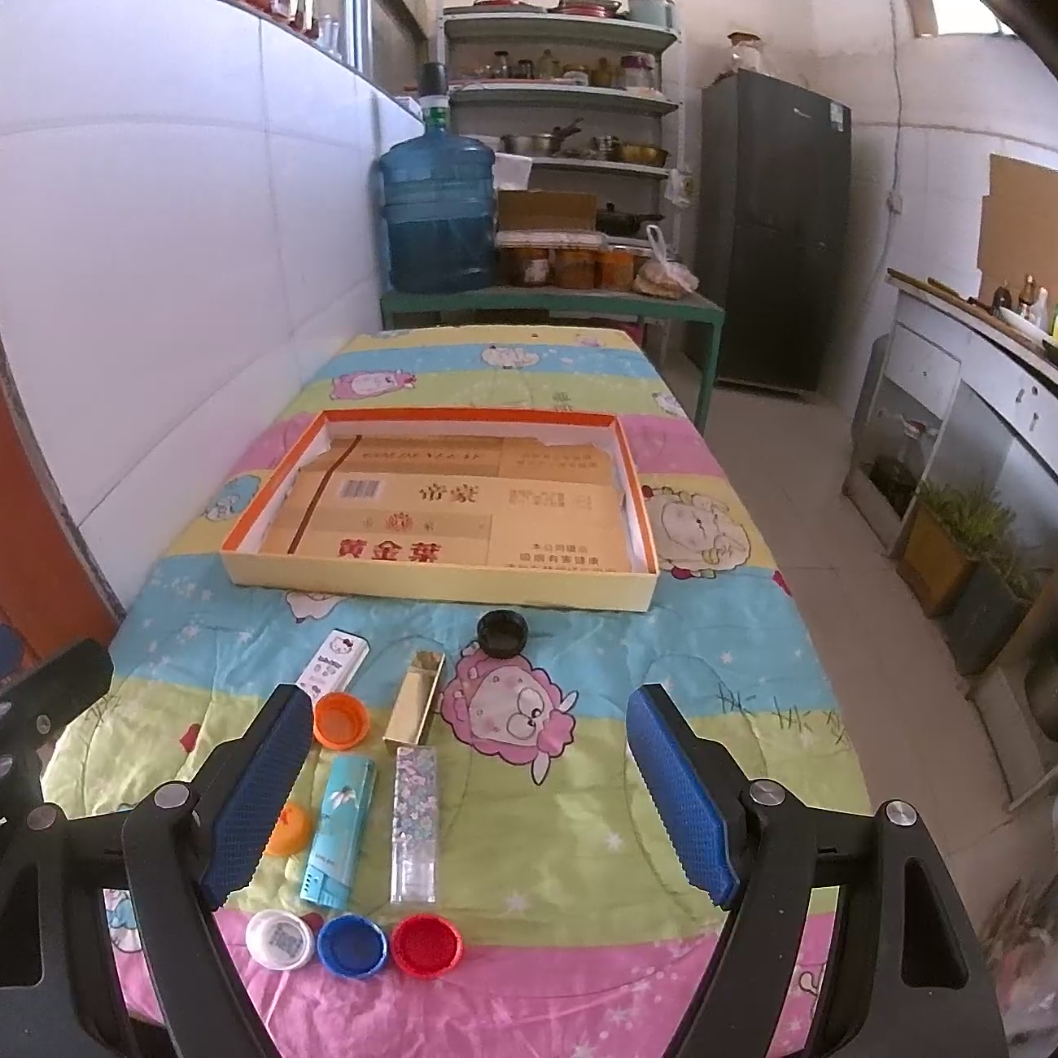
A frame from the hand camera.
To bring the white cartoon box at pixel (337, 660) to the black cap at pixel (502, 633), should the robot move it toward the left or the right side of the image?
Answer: right
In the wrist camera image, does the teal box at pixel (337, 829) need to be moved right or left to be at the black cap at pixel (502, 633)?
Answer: right
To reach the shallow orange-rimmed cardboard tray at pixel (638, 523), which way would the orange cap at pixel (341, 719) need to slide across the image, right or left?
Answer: right
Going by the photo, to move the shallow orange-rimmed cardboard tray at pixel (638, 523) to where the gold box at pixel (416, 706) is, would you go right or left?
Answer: left
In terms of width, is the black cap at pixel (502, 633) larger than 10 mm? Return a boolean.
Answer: true
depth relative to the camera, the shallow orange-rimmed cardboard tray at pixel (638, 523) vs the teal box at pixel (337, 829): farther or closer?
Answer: farther
